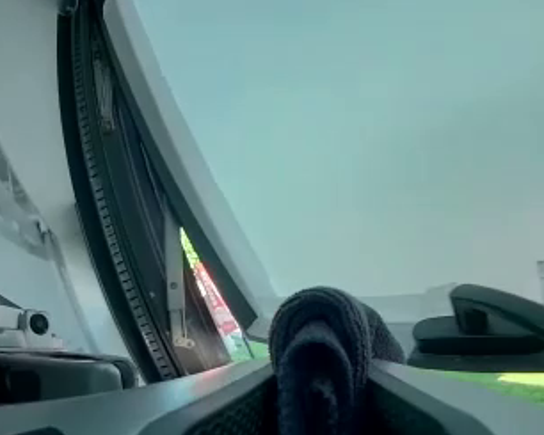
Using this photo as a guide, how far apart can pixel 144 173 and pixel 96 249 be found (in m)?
0.162

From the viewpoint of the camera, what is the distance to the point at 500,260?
0.551 ft

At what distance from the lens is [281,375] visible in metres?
0.075

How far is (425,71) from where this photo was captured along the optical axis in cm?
16.6

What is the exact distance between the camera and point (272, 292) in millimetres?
432

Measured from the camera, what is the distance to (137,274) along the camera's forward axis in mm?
414

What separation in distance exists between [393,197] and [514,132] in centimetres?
11.4

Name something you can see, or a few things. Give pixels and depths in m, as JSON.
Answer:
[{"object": "cloth", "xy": [317, 396], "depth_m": 0.071}, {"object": "handle", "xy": [511, 316], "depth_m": 0.120}]

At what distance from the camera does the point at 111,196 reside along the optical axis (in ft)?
1.385

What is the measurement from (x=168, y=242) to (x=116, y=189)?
0.405 feet

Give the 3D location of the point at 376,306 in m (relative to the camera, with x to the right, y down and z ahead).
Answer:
(0.118, 0.104, 0.284)

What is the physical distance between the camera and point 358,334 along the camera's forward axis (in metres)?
0.077

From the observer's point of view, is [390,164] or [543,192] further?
[390,164]

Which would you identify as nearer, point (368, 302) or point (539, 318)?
point (539, 318)

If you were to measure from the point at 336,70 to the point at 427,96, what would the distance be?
8.5 cm

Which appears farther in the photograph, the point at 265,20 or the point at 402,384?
the point at 265,20

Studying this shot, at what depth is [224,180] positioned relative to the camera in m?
0.411

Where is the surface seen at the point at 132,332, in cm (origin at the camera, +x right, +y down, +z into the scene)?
(-23.5, 18.5, 41.1)
